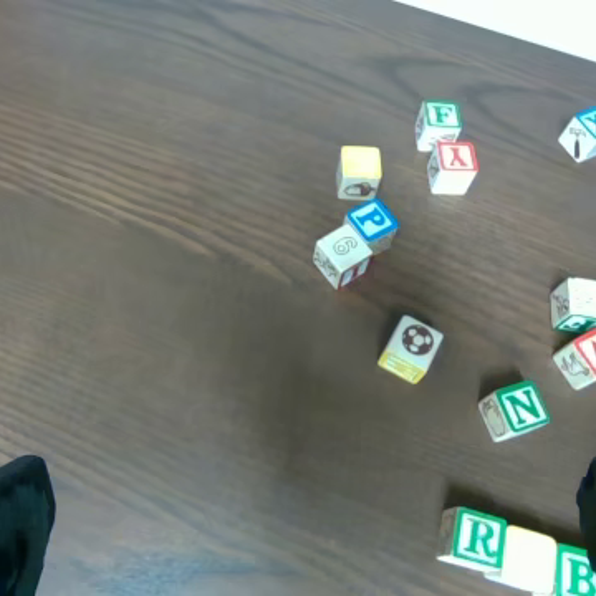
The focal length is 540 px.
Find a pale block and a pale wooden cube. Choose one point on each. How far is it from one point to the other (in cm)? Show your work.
Pale block: at (593, 129), depth ≈ 45.8 cm
Pale wooden cube: at (416, 340), depth ≈ 35.6 cm
Difference in the image plane ≈ 24.3 cm
Depth difference = 45.8 - 35.6 = 10.2 cm
Total distance = √(difference in the image plane² + depth difference²) = √(24.3² + 10.2²) = 26.4 cm
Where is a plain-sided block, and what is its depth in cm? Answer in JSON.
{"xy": [578, 297], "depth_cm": 38.3}
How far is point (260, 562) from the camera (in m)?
0.32
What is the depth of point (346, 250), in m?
0.38
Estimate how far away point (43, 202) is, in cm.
41.2
